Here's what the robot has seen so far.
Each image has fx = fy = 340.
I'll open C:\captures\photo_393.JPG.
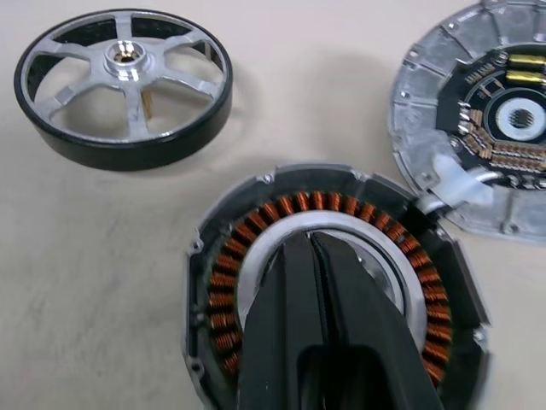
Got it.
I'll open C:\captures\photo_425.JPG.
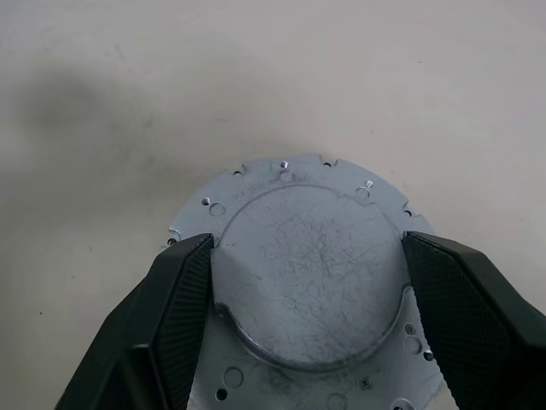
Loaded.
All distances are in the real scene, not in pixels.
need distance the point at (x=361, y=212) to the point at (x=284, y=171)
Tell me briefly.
Estimated: 3 cm.

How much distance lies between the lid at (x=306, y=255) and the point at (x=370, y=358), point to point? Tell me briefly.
Approximately 3 cm.

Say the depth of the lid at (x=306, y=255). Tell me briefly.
Close to 9 cm.

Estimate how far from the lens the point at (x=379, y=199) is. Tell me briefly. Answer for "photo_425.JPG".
The depth is 11 cm.

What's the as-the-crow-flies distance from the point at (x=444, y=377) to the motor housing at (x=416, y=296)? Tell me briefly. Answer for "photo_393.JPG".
The distance is about 2 cm.

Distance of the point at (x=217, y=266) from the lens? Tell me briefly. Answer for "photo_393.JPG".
The depth is 10 cm.

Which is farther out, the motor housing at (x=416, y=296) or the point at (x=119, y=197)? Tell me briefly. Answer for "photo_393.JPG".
The point at (x=119, y=197) is further away.

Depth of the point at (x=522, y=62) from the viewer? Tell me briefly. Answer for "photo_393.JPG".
Its depth is about 12 cm.

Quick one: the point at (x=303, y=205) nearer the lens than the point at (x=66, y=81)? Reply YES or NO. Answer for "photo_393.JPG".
YES

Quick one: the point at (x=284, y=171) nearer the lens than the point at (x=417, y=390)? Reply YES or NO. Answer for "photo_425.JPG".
NO

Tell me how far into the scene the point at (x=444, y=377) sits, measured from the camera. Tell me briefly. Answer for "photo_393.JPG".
The depth is 10 cm.

